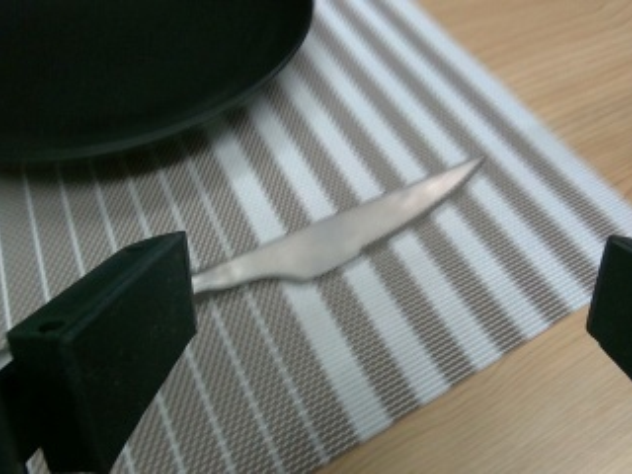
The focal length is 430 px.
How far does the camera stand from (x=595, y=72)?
0.744 feet

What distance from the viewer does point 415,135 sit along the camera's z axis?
0.201m

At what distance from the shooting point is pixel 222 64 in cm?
21.9

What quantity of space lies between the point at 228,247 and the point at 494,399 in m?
0.110

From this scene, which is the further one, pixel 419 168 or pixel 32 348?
pixel 419 168

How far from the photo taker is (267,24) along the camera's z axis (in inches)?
9.10

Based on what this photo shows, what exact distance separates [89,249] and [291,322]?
0.274 feet

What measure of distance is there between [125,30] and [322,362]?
20.5cm

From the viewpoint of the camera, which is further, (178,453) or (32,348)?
(178,453)

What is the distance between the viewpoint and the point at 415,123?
20.5 cm

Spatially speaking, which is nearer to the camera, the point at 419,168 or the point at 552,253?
the point at 552,253

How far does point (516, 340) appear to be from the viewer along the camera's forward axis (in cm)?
14.6

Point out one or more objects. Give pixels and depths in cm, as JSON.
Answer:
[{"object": "silver knife", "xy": [328, 241], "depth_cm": 16.5}, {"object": "black plate", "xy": [81, 68], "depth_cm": 21.9}, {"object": "grey striped placemat", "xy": [407, 326], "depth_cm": 15.0}]

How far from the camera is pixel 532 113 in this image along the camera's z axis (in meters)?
0.209

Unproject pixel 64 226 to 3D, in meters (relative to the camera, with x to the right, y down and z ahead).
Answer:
(-0.099, -0.004, 0.177)

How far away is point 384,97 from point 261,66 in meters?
0.062

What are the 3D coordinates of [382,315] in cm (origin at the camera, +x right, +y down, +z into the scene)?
(2.4, 2.8, 15.3)

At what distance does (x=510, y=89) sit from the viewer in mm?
219
